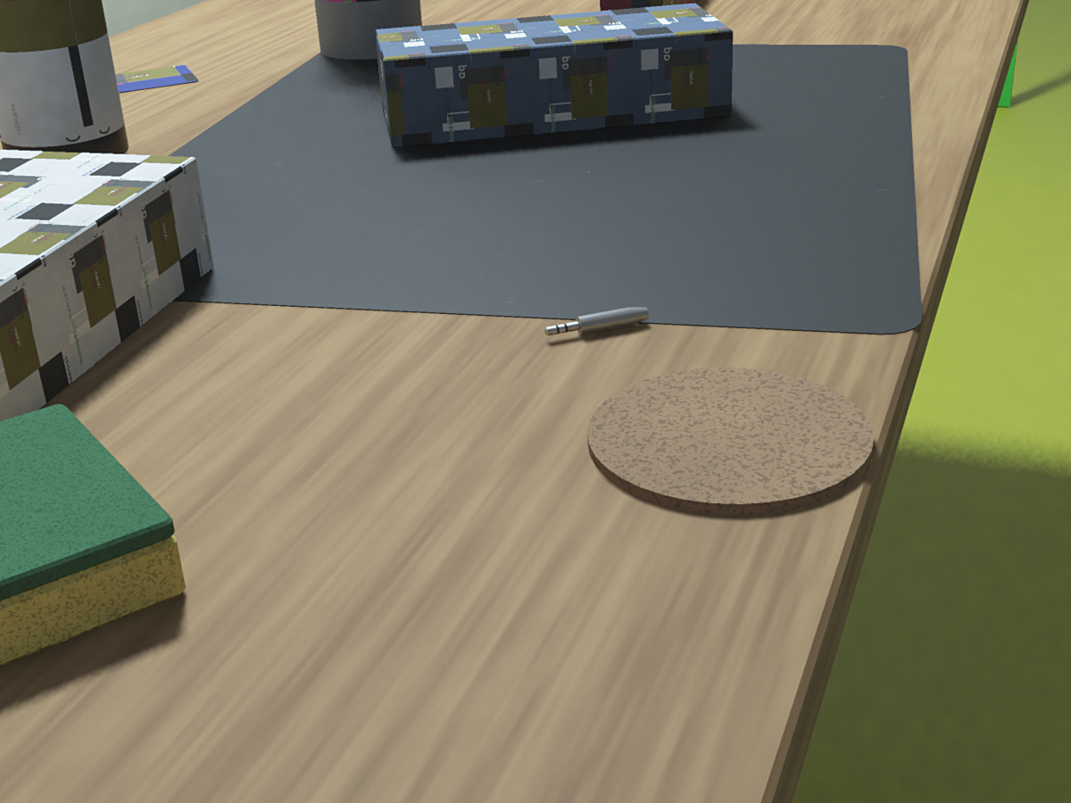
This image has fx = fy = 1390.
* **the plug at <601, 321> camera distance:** 54.9cm
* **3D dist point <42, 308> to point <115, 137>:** 31.5cm
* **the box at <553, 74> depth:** 78.5cm
